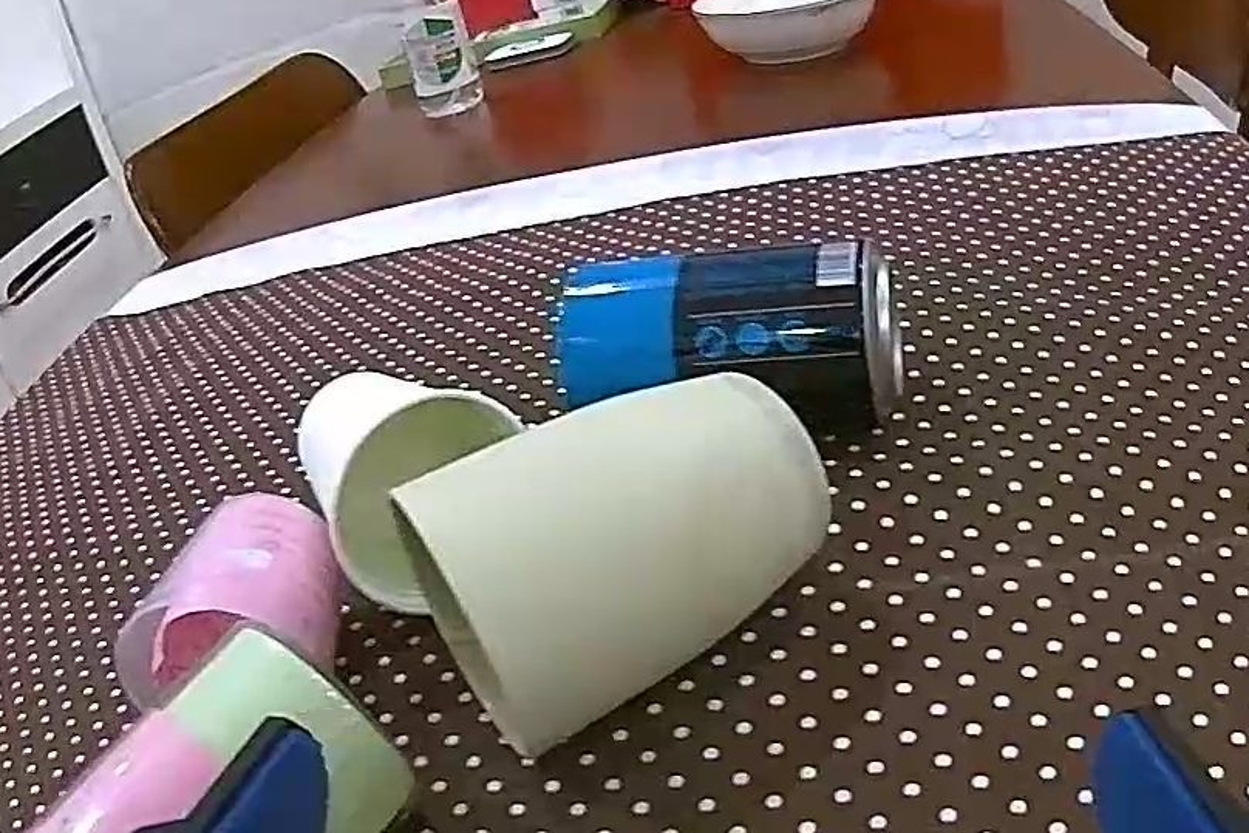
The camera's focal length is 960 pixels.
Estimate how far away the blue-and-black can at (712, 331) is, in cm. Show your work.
Real size ≈ 11.5 cm
Endpoints: (557, 331), (898, 331)
Size in pixels = 898 − 557 = 341 px
Depth = focal length × real size ÷ size in pixels = 960 × 11.5 ÷ 341 = 32.4 cm
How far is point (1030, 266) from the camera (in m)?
0.409
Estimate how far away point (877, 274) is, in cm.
30.8
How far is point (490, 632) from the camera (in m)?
0.205
